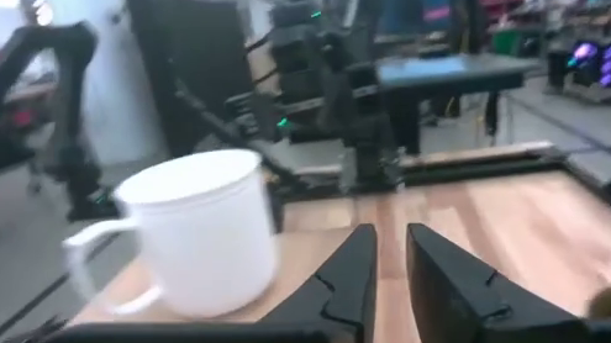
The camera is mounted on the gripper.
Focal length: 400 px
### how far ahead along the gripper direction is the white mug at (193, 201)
10.9 cm

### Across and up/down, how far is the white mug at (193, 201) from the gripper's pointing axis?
left 10.0 cm, then down 4.0 cm

